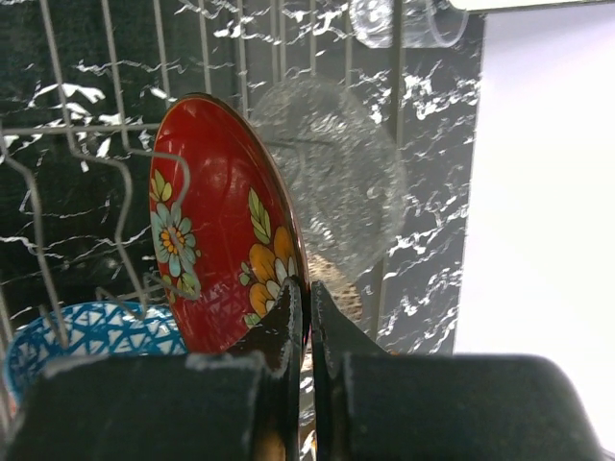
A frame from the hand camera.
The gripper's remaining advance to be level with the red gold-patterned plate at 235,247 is 3.1 cm.
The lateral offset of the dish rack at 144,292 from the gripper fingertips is 12.3 cm to the left.
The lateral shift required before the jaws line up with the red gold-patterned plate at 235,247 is 3.4 cm to the left.
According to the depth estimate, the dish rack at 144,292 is 28.0 cm from the camera.
